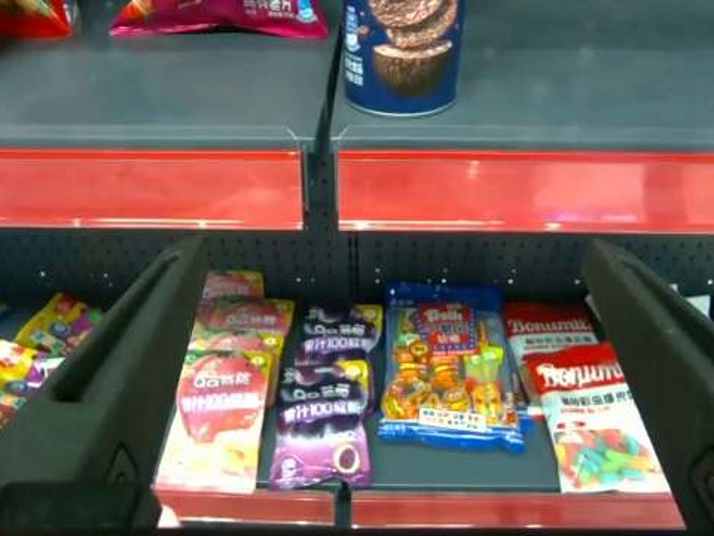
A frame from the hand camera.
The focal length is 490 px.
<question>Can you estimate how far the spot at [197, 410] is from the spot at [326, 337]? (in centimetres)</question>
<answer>18.4 centimetres</answer>
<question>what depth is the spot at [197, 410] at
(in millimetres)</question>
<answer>565 millimetres</answer>
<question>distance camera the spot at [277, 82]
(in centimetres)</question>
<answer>31.0 centimetres</answer>
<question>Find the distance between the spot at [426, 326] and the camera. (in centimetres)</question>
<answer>63.4 centimetres</answer>
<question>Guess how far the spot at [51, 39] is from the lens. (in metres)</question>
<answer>0.385 metres</answer>
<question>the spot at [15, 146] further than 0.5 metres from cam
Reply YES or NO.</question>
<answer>NO</answer>
